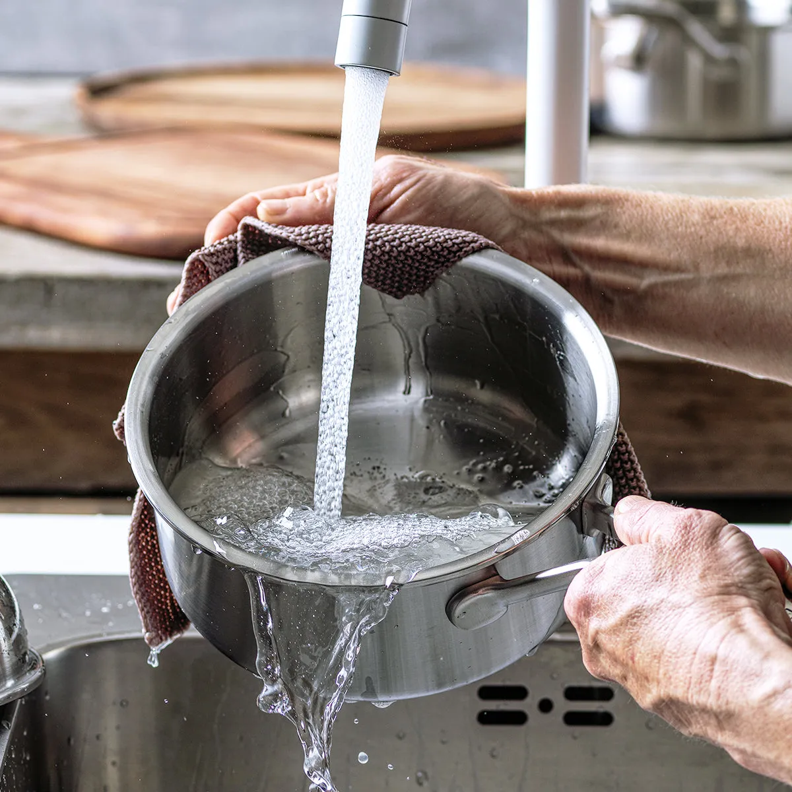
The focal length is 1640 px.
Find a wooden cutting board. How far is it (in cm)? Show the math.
Location: (314, 103)
Edge pixels: (76, 98), (523, 110)
Apparent size = √((523 - 76)² + (110 - 98)²) = 447 px
Real size ≈ 38.0 cm
Distance = focal length × real size / apparent size = 1640 × 38.0 / 447 = 139.4 cm
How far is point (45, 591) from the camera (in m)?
0.725
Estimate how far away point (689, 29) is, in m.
1.227
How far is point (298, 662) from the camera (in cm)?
57.8
